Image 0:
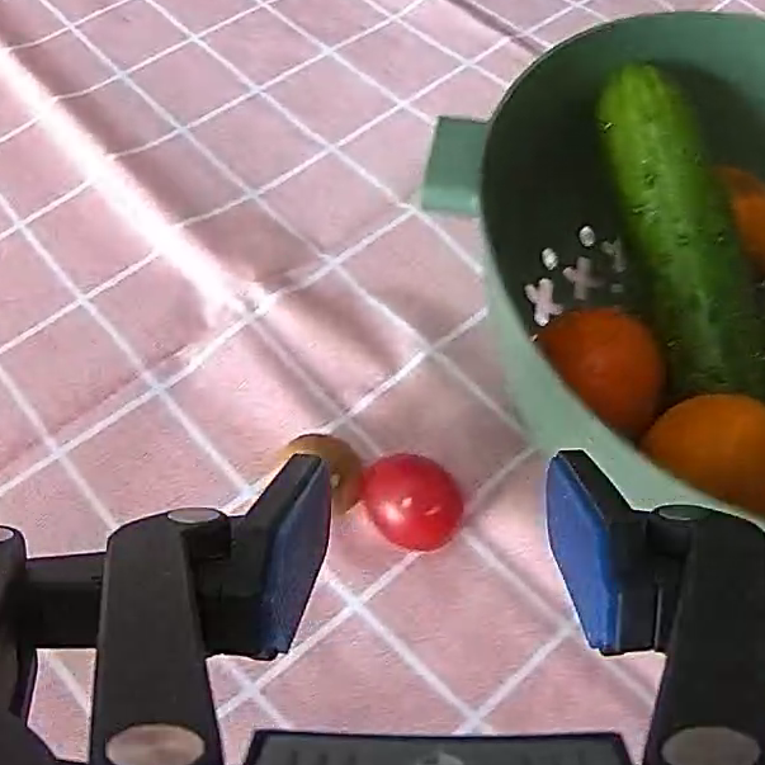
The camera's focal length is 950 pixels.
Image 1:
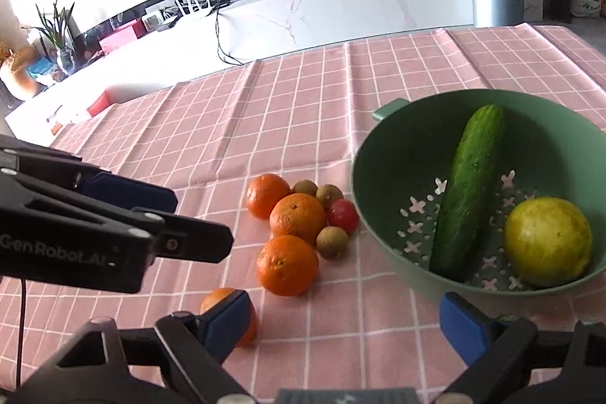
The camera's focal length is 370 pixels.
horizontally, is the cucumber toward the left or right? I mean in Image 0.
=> right
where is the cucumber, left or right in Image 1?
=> right
